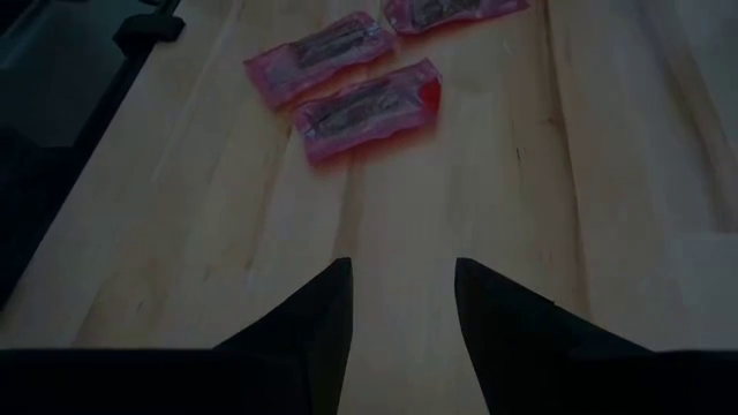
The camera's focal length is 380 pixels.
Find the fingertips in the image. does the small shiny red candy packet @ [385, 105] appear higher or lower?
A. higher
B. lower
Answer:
A. higher
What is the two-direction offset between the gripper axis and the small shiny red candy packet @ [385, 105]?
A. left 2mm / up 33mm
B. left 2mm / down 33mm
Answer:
A. left 2mm / up 33mm
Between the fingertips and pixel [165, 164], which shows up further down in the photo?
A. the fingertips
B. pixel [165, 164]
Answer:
A. the fingertips
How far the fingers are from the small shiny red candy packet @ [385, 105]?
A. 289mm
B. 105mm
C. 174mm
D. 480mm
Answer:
C. 174mm
